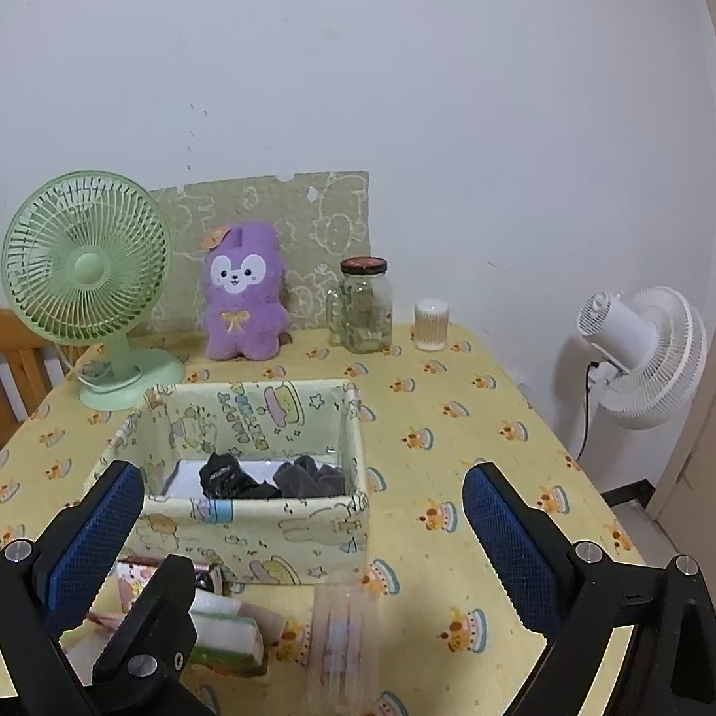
Input: Any idea how wide the purple plush bunny near (245, 319) is (cm)? Answer in a sentence.
Output: I'd say 12.3 cm.
Input: How much does the purple plush bunny near (245, 319) measure along its longest side (cm)? Tell me briefly.
Output: close to 22.3 cm
Input: I need the actual distance from the green desk fan near (85, 259) to the white fan near (626, 333), not the on-screen one. Answer in cm. Tell me briefly.
Output: About 83.0 cm, straight-line.
